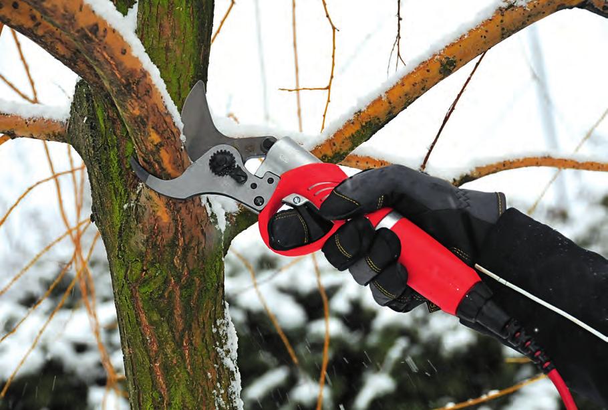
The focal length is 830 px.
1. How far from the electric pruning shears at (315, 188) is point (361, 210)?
Close to 4.9 centimeters.
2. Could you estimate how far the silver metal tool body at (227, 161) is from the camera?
About 65.5 centimeters.
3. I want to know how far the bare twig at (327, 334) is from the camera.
Somewhere near 80.2 centimeters.
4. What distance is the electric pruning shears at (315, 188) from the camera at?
It's roughly 64.1 centimeters from the lens.
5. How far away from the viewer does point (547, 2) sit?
I'd say 68.0 centimeters.
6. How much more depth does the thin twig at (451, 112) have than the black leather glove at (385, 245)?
The thin twig at (451, 112) sits 12.0 centimeters further back.
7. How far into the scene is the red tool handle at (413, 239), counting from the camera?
I'd say 61.1 centimeters.
